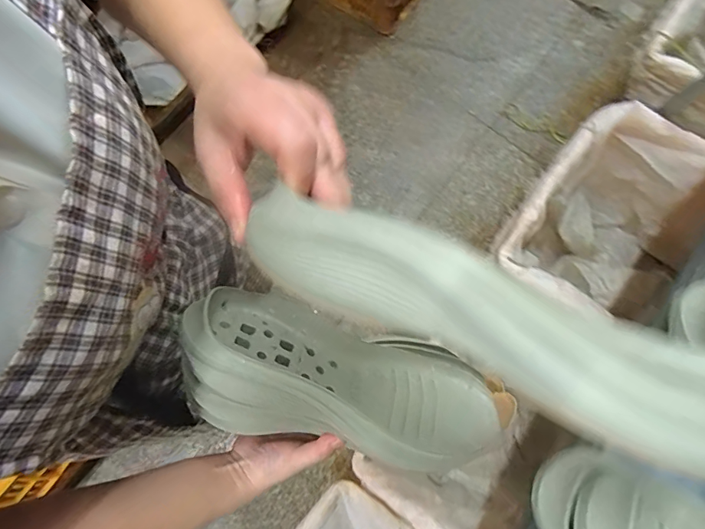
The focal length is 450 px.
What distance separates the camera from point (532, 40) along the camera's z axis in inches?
65.38

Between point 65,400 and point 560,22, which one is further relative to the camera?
point 560,22

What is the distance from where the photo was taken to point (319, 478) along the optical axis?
1.239 m

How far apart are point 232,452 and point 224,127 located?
0.338 metres

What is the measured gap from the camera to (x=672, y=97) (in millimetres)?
1077

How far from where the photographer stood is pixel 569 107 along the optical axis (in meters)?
1.579

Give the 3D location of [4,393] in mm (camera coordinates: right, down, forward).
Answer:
(-152, 56, 195)

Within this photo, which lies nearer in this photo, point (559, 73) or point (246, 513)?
point (246, 513)

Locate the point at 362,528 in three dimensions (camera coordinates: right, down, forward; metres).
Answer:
(0.017, 0.455, 0.769)

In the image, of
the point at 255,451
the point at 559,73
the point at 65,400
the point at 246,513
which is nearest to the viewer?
the point at 65,400

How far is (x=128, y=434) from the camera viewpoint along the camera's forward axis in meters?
0.458

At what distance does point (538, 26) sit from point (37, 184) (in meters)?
1.899

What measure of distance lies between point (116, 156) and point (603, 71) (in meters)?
1.803

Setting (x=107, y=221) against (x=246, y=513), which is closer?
(x=107, y=221)

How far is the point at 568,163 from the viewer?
968mm

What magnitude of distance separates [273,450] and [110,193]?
302 mm

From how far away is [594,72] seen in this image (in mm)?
1601

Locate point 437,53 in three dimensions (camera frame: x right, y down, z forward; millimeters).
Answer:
(308, -769, 1625)

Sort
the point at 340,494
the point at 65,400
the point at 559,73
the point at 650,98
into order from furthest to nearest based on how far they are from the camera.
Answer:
the point at 559,73
the point at 650,98
the point at 340,494
the point at 65,400

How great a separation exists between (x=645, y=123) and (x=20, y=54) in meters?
1.126

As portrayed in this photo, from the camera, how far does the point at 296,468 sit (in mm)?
420

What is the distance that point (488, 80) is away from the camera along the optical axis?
160.1 cm

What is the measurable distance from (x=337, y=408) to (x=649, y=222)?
1119 millimetres
